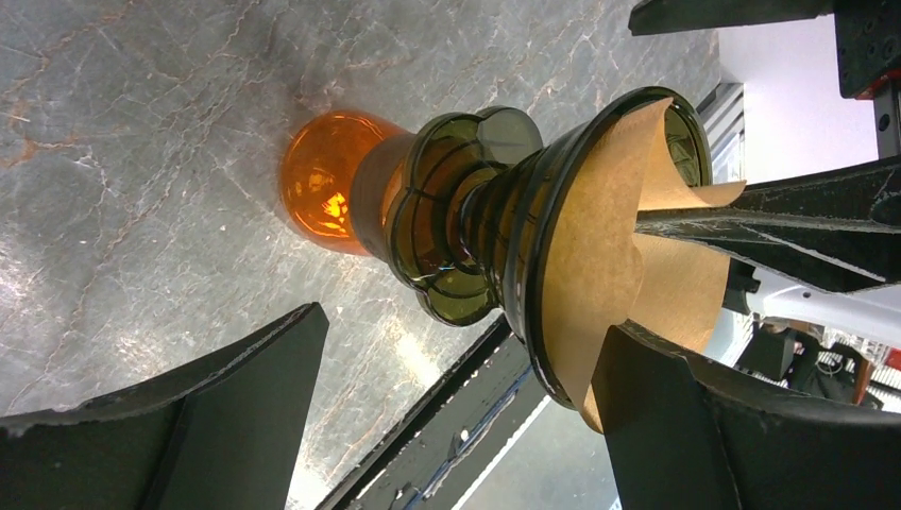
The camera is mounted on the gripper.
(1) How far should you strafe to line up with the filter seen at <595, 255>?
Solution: 3.6 cm to the right
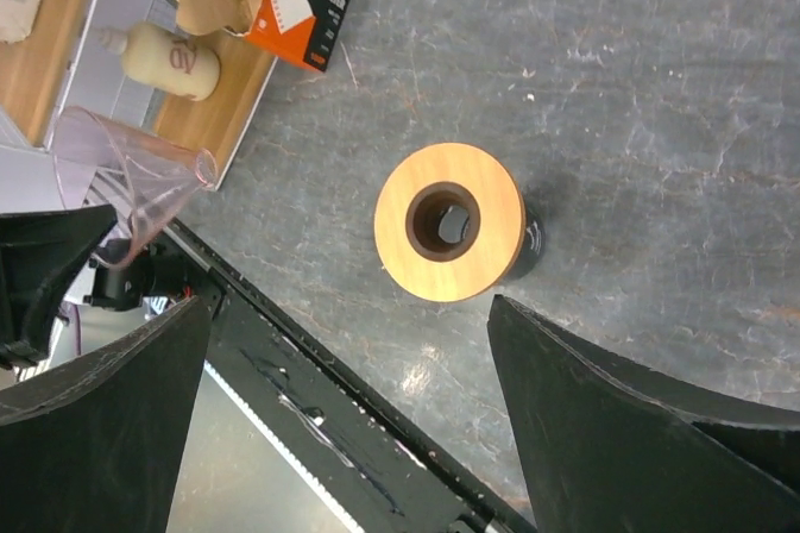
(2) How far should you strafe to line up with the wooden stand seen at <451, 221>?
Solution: 8.1 cm to the right
